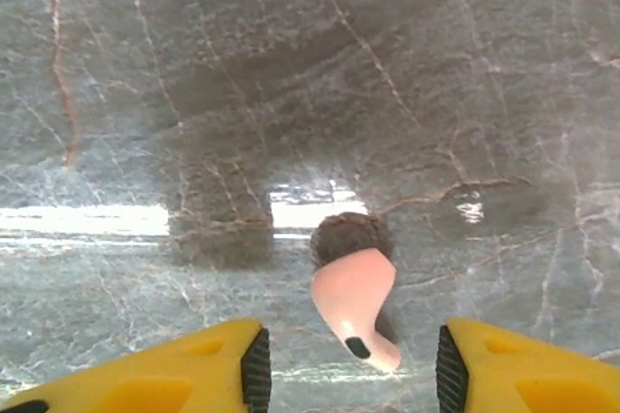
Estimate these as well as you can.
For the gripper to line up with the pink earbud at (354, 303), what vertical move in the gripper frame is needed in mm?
up by 1 mm
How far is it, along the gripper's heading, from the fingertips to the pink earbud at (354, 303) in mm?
8 mm
